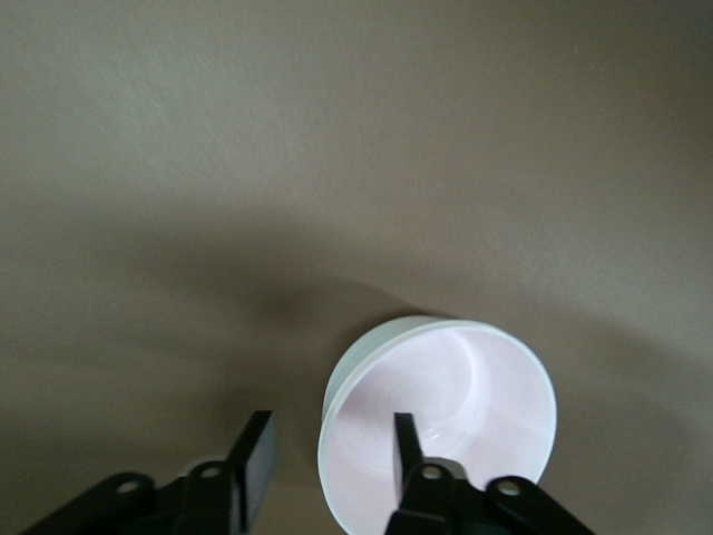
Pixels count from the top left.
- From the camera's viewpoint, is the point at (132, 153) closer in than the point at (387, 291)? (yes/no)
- yes
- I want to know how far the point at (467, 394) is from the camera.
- 239 millimeters
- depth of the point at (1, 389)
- 190 millimeters
